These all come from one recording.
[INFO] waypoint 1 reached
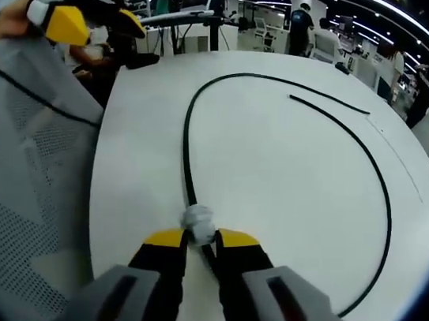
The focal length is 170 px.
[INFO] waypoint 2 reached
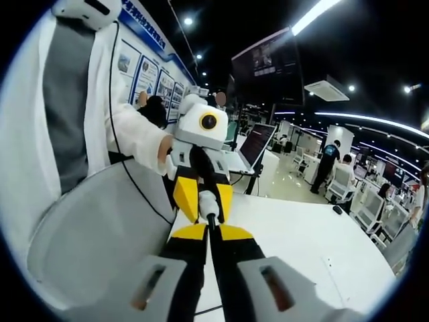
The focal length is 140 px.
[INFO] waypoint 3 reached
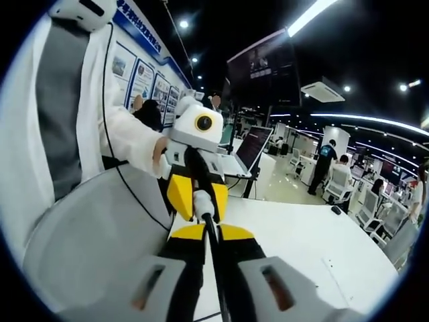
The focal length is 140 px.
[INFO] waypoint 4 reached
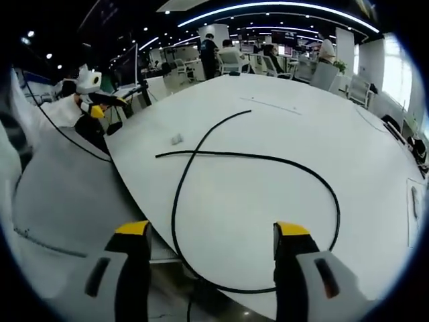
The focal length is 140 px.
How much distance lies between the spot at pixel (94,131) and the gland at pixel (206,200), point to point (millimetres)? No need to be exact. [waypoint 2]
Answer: 263 mm
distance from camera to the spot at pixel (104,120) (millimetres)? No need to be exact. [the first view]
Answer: 219 mm
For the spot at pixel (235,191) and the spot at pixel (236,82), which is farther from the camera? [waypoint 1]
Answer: The spot at pixel (236,82)
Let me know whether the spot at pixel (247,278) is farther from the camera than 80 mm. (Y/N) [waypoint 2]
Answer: N
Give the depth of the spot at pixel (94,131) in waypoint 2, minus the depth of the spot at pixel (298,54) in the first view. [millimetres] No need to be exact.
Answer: -2401 mm
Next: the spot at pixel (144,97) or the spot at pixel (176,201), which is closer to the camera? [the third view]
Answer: The spot at pixel (176,201)
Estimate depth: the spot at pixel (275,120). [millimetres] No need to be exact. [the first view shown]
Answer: 232 mm
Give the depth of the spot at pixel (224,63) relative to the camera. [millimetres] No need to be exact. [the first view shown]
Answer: 395 mm
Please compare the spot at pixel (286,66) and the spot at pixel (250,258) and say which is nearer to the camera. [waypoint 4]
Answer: The spot at pixel (250,258)
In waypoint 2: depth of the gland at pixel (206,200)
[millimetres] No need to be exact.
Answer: 147 mm
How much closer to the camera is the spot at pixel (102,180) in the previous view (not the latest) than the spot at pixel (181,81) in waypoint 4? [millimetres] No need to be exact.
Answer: 4035 mm
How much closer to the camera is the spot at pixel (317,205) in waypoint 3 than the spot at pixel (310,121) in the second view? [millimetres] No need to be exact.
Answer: 2242 mm
